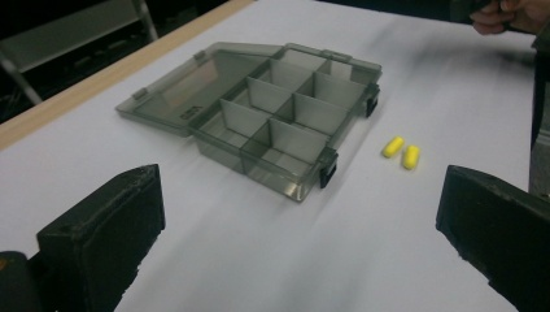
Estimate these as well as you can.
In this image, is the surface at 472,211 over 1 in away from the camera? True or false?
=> true
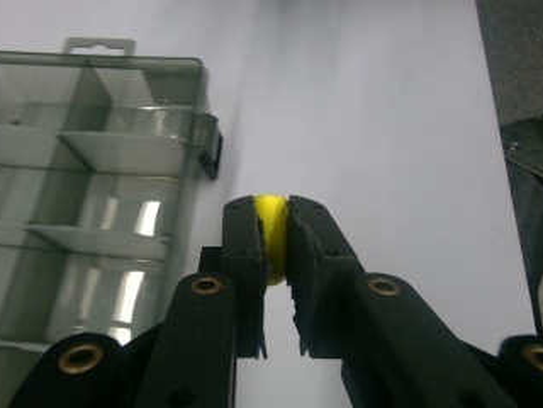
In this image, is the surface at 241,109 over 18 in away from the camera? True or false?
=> false
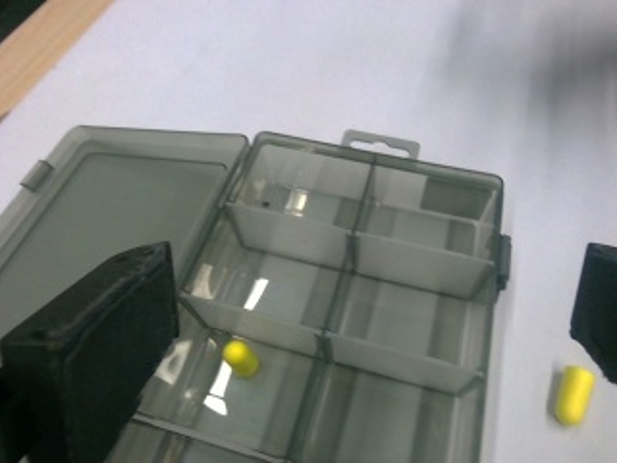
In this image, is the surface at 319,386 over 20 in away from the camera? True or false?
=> false
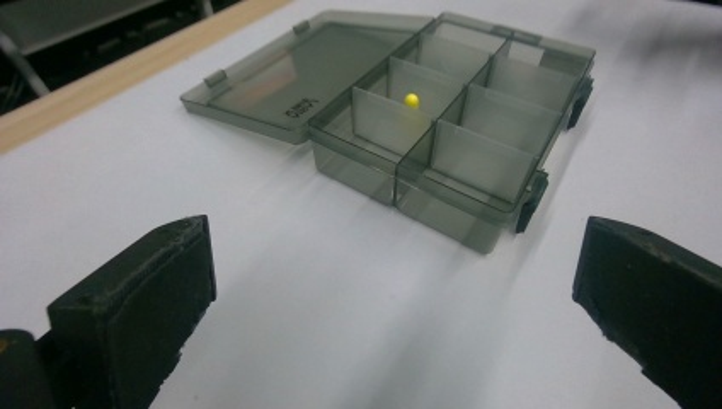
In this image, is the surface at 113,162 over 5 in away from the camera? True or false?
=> true
